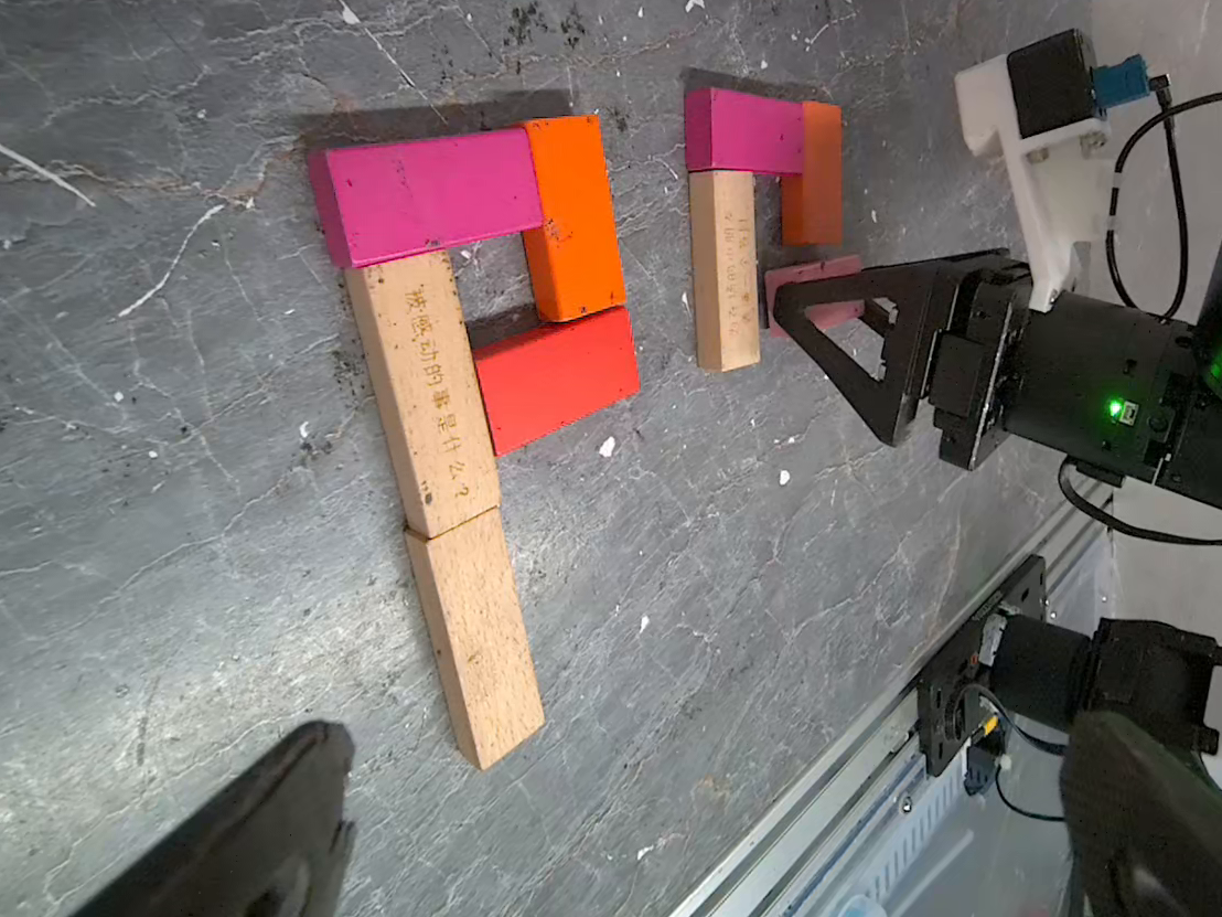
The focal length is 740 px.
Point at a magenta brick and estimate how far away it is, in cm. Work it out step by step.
Location: (408, 200)
Edges: (319, 213), (534, 170)
Apparent span = sqrt((534 - 319)^2 + (213 - 170)^2) = 219 px
Real span: about 6.0 cm
Depth = focal length * real span / apparent span = 740 * 6.0 / 219 = 20.3 cm
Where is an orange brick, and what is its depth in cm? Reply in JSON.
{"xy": [577, 274], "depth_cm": 23.9}
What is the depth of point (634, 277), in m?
0.276
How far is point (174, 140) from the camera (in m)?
0.172
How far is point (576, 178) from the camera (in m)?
0.236
